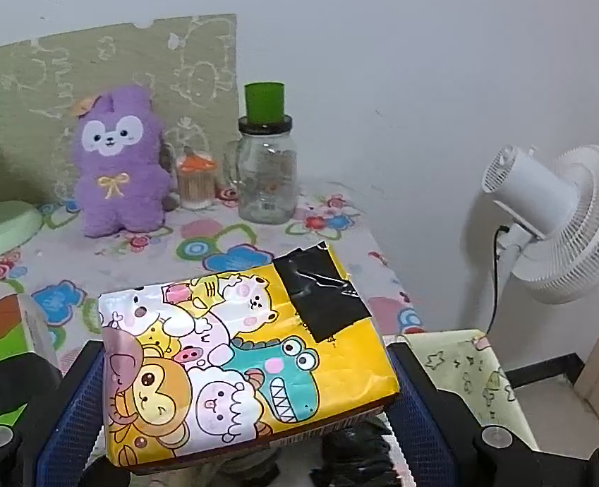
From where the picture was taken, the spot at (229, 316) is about 4.5 inches away.
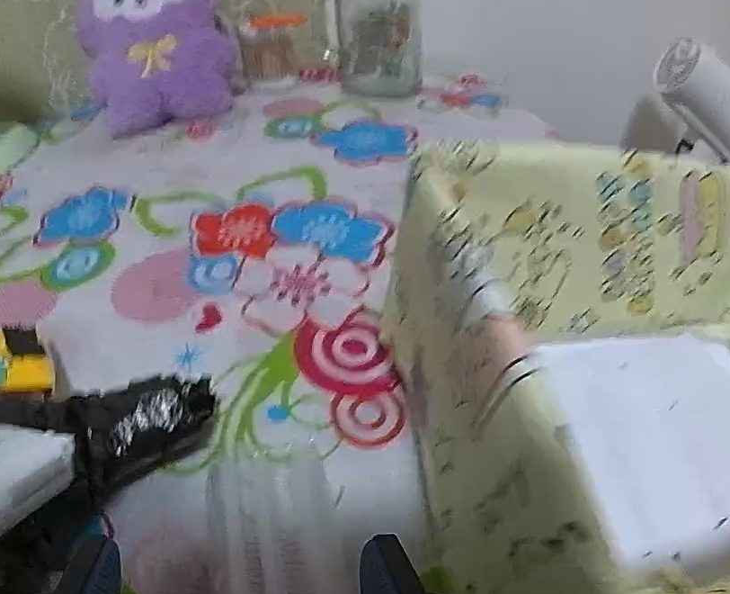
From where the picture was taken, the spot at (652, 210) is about 8.0 inches away.
